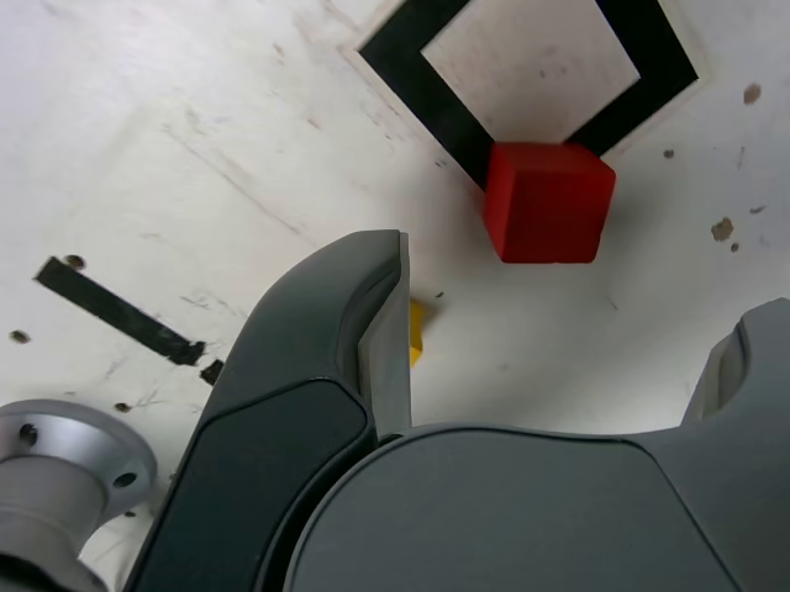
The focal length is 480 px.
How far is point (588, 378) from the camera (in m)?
0.295
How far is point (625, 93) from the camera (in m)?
0.205
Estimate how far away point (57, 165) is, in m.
0.213
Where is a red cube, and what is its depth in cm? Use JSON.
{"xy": [549, 191], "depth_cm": 18.5}
